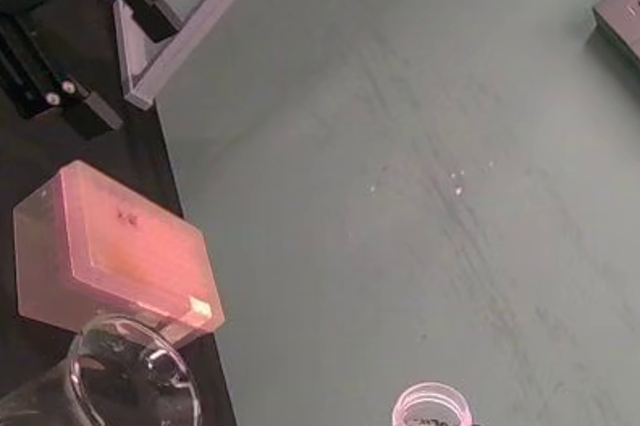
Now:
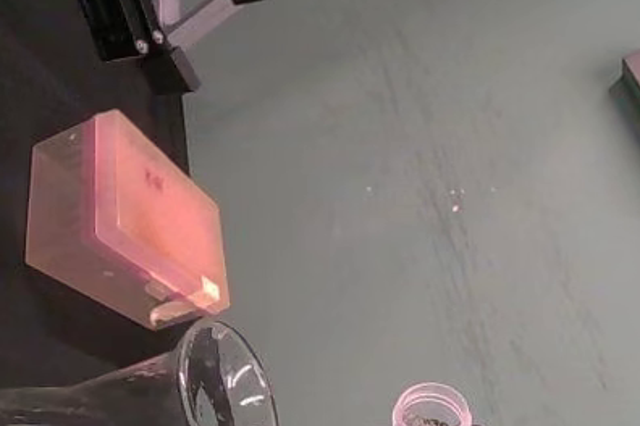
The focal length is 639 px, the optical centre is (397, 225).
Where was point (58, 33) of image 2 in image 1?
hidden
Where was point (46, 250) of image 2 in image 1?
[35, 300]
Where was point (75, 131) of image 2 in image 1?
[45, 188]
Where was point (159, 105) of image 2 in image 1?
[140, 151]
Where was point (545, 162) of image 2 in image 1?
[537, 126]
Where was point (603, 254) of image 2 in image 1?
[610, 204]
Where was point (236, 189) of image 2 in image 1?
[250, 216]
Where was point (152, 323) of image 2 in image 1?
hidden
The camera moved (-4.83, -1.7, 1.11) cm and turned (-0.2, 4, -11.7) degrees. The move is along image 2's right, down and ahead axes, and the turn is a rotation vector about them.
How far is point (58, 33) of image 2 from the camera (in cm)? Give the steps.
Same point in image 1: hidden, so can't triangulate
Estimated depth ~ 42.9 cm
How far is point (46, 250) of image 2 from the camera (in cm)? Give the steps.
Same point in image 1: (35, 300)
Lens distortion: small
Without the rotation = (35, 300) rotated by (0.2, -4, 11.7) degrees = (-34, 218)
Disparity in x = -34 - 46 = -80 px
Pixels from centre = -34 - 397 = -431 px
Depth = (focal length * move right - pixels from centre * move ahead) / disparity = (639 * (-4.83) - (-431) * 1.11) / (-80) = (-3086.37 - (-478.41)) / (-80) = -2607.96 / (-80) = 32.6 cm
